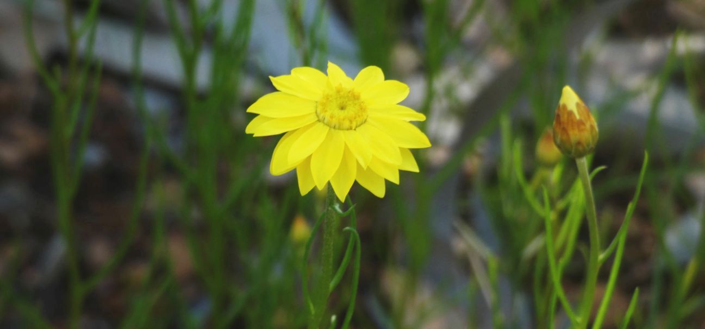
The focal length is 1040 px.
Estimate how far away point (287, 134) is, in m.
0.170
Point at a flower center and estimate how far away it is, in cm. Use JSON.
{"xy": [342, 109], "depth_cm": 17.0}
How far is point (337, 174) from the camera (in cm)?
16.5
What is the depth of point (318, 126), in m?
0.169
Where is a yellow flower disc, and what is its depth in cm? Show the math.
Location: (339, 128)
Opposite edges: (247, 111), (429, 145)
Size in pixels = sqrt((429 - 247)^2 + (145 - 111)^2) = 185 px
Physical size ≈ 3.0 cm
Distance from the camera = focal length * physical size / size in pixels = 1040 * 3.0 / 185 = 16.9 cm
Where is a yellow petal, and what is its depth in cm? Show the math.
Location: (282, 106)
Opposite edges: (249, 106), (315, 106)
Size in pixels = 315 - 249 = 66 px
Physical size ≈ 1.1 cm
Distance from the camera = focal length * physical size / size in pixels = 1040 * 1.1 / 66 = 17.3 cm
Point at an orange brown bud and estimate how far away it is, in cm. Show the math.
Location: (574, 126)
Opposite edges: (567, 86), (579, 157)
Size in pixels = sqrt((579 - 567)^2 + (157 - 86)^2) = 72 px
Physical size ≈ 1.2 cm
Distance from the camera = focal length * physical size / size in pixels = 1040 * 1.2 / 72 = 17.3 cm
